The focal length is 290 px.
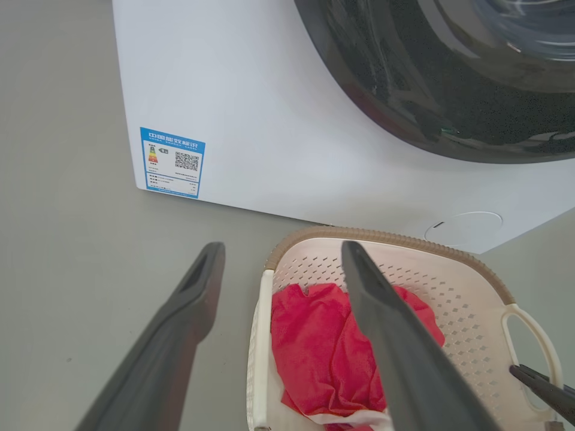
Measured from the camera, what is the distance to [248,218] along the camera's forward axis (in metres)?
0.467

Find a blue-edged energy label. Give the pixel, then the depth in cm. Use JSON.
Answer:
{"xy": [172, 161], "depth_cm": 38.0}

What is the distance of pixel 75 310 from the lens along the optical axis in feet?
1.054

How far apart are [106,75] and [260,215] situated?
1.171ft

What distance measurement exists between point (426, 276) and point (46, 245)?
482 mm

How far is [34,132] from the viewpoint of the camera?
0.401 metres

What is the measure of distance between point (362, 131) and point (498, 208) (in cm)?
25.4

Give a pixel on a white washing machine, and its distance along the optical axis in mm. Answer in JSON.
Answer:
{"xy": [265, 120], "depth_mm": 333}

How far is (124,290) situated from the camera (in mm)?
350

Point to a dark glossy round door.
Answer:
[504, 78]

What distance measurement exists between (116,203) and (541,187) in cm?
57.1

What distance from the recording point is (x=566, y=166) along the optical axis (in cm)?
34.5

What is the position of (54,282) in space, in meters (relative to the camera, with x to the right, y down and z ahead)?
(-0.268, 0.077, 0.327)

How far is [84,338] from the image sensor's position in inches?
12.28

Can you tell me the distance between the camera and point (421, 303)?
1.294ft

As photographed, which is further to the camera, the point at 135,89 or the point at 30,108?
the point at 30,108

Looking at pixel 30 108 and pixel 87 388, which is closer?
pixel 87 388

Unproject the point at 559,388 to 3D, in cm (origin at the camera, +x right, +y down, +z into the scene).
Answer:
(27.1, 17.3, 27.1)

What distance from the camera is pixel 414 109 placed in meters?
0.282
